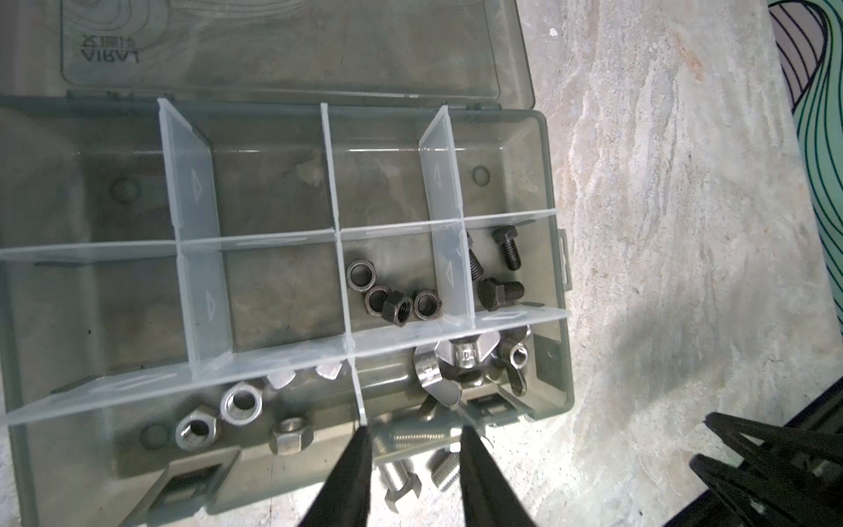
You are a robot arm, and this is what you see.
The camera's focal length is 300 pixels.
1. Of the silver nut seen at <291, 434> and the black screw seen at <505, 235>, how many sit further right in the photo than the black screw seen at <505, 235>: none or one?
none
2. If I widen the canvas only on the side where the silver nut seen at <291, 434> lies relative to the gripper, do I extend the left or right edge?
left
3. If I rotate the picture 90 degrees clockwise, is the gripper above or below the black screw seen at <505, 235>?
above
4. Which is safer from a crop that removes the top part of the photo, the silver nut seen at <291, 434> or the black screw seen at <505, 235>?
the silver nut
